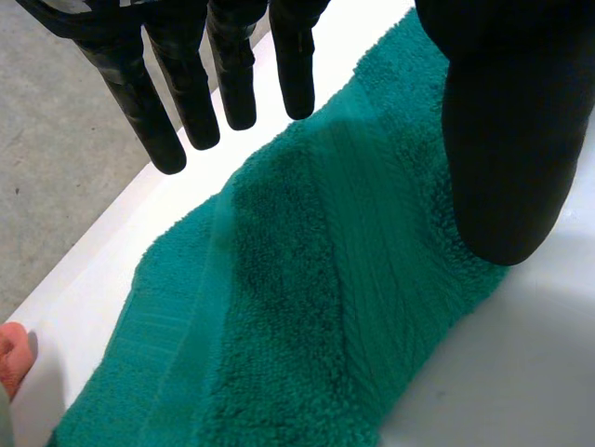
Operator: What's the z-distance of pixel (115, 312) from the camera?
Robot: Along the camera's viewing axis, pixel (115, 312) is 0.26 metres out.
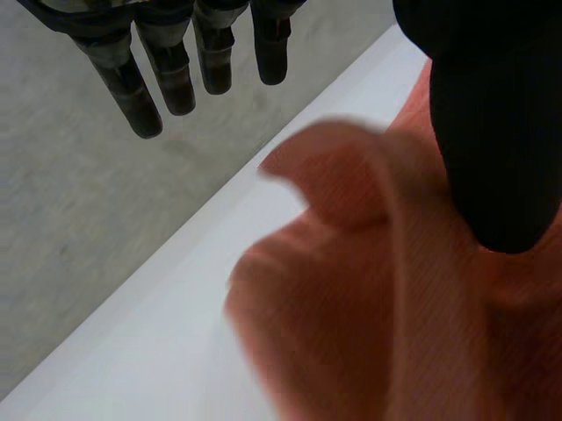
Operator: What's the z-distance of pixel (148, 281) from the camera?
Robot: Along the camera's viewing axis, pixel (148, 281) is 0.46 metres out.
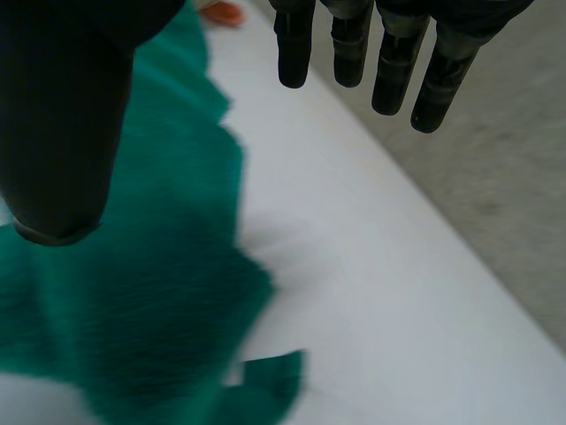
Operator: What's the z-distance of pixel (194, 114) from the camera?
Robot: Along the camera's viewing axis, pixel (194, 114) is 0.26 metres out.
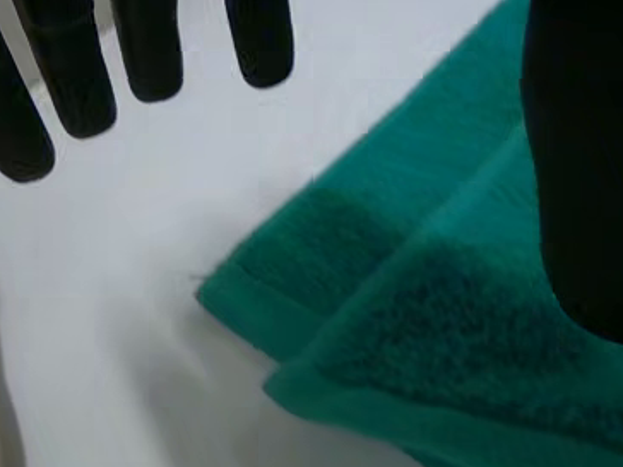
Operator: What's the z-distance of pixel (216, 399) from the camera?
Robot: Along the camera's viewing axis, pixel (216, 399) is 0.19 metres out.
